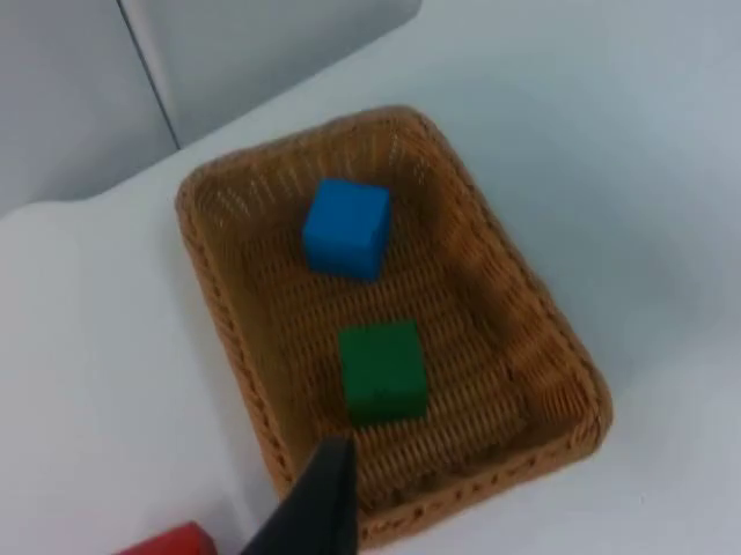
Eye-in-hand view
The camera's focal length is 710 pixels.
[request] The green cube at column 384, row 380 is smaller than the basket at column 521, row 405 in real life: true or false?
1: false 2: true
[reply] 2
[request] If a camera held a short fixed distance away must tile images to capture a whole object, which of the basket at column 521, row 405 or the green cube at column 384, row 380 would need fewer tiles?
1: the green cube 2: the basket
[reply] 1
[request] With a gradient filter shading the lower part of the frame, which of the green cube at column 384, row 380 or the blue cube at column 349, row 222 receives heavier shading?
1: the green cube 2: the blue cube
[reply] 1
